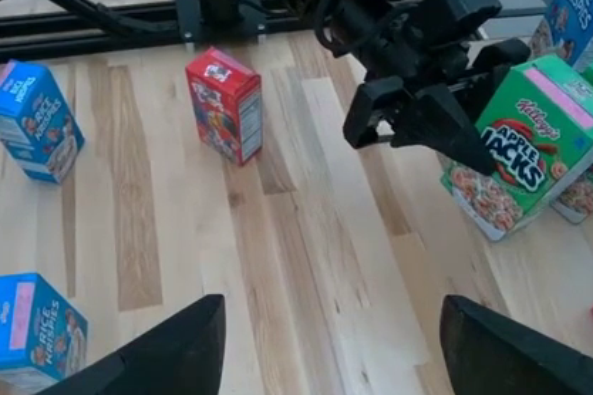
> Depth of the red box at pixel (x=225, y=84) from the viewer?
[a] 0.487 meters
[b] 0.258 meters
a
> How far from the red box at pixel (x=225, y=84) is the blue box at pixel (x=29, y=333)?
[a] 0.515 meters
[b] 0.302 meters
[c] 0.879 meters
b
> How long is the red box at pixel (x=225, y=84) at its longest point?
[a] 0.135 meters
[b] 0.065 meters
a
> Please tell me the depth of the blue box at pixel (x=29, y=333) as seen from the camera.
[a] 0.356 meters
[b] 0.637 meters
a
